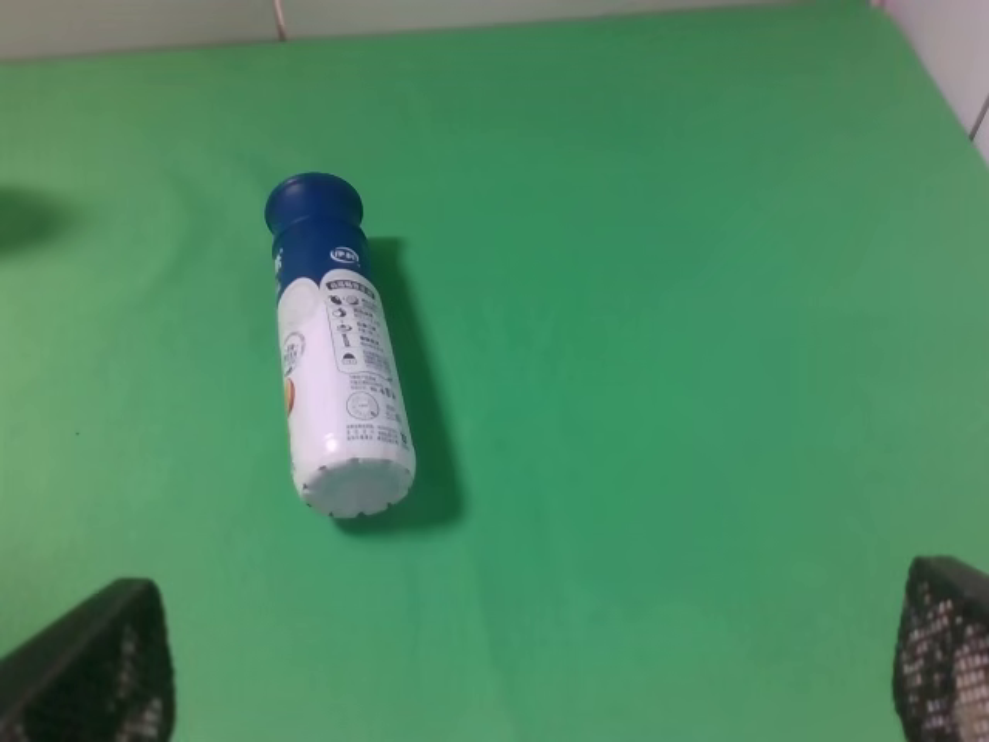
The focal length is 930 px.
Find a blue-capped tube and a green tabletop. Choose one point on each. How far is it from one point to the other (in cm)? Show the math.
Blue-capped tube: pixel (337, 381), depth: about 38.4 cm
Green tabletop: pixel (696, 309), depth: about 48.3 cm
Gap in the image plane: about 17.3 cm
Depth gap = 48.3 - 38.4 = 9.9 cm
Straight-line distance = sqrt(gap in the image plane^2 + depth gap^2) = sqrt(17.3^2 + 9.9^2) = 19.9 cm
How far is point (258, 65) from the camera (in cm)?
60.5
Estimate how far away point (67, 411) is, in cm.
44.0
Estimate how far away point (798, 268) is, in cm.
50.1
